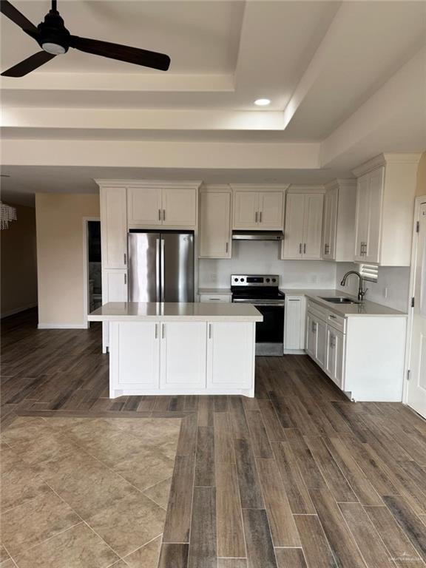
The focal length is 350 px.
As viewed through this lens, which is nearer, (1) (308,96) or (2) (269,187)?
(1) (308,96)

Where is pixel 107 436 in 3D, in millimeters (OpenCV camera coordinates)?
(-858, 1244, 2840)

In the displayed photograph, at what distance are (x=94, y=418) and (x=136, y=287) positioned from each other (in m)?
1.98

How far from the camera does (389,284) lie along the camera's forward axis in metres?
3.90

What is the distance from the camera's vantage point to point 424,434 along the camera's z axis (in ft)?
9.65

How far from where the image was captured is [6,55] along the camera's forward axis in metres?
2.66

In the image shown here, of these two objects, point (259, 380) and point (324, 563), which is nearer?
point (324, 563)

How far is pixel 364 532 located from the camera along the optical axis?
1.90m

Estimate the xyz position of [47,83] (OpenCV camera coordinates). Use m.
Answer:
(-1.41, -1.71, 2.98)

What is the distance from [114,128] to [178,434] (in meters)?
2.98

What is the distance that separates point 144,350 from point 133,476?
1.32 m

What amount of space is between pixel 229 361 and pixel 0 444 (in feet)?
6.77

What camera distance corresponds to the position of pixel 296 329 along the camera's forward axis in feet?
16.7

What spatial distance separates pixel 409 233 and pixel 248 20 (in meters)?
2.50

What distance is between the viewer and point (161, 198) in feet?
16.1

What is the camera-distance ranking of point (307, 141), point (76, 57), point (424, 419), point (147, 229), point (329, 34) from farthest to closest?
point (147, 229) → point (307, 141) → point (424, 419) → point (76, 57) → point (329, 34)

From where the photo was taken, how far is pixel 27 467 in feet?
7.98

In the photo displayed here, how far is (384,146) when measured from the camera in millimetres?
3150

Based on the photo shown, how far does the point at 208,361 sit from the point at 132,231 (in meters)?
2.31

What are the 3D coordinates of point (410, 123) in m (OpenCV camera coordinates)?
(1.46, -1.19, 2.57)

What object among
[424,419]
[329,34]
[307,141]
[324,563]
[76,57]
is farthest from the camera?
[307,141]

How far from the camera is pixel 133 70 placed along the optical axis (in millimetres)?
2846
